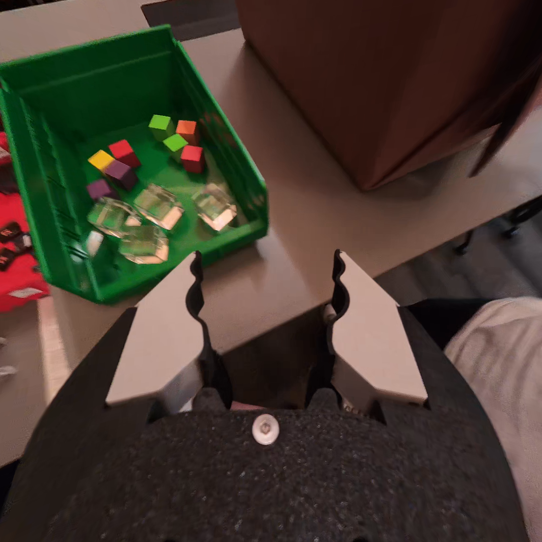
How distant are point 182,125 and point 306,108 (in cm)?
19.3

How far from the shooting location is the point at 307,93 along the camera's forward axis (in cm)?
33.5

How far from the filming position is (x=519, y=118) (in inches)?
8.31

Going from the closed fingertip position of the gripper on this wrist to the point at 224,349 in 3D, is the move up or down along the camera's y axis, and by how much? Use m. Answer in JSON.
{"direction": "down", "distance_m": 0.110}

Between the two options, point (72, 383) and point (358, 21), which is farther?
point (358, 21)

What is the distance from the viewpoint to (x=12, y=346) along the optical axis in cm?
51.7

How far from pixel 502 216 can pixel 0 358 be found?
252.1 centimetres

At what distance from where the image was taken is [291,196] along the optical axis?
1.126 feet

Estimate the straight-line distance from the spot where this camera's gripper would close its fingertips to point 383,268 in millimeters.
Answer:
225

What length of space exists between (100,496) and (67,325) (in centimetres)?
32.2

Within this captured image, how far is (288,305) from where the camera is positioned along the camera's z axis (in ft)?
0.967

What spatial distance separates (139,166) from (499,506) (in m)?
0.439

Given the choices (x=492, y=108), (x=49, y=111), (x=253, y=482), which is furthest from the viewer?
(x=49, y=111)

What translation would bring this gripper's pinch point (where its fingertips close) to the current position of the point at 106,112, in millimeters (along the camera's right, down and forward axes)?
(-246, -221, 186)

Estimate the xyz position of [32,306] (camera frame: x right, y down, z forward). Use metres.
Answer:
(-0.572, 0.085, 0.544)

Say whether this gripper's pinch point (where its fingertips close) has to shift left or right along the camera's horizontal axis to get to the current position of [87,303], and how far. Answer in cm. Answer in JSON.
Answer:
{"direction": "left", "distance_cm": 23.1}

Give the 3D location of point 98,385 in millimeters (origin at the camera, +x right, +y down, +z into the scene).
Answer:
(-47, 31, 62)

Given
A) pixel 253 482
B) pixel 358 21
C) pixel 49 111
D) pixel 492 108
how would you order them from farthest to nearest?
1. pixel 49 111
2. pixel 492 108
3. pixel 358 21
4. pixel 253 482

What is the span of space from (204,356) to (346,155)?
0.346 metres

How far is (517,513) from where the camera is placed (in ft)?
0.138

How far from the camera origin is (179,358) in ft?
0.225

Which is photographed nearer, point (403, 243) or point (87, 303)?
point (87, 303)

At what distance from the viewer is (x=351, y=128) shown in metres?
0.286

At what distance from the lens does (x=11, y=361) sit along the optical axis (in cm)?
50.8

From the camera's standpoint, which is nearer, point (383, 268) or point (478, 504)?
point (478, 504)

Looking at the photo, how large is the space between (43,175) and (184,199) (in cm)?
14.8

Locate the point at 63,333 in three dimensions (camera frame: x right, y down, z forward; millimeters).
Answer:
(-251, 76, 274)
